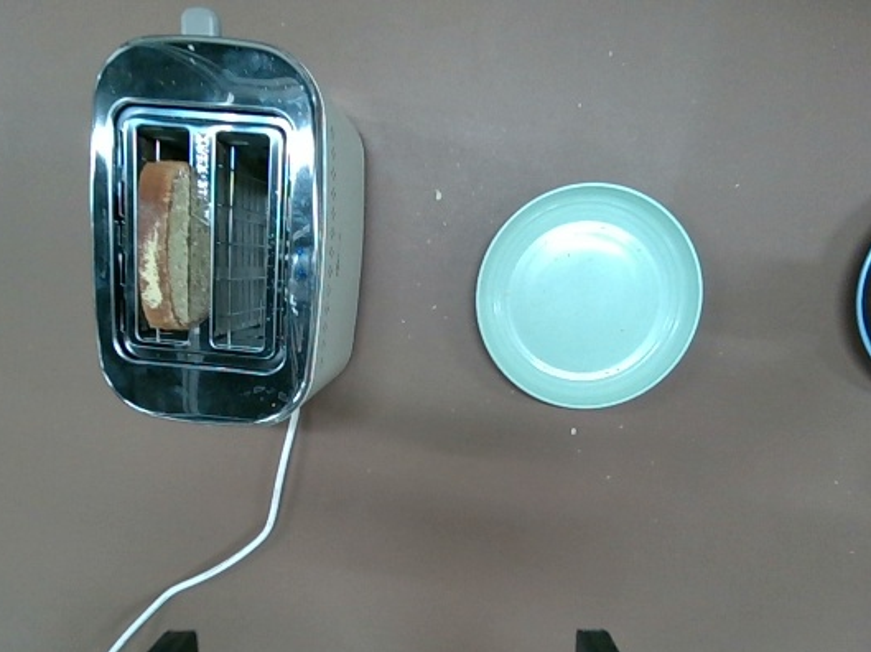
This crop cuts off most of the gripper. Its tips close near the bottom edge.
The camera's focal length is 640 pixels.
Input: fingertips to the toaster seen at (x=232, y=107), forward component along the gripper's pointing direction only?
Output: About 9.8 in.
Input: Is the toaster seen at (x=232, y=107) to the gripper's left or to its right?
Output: Left.
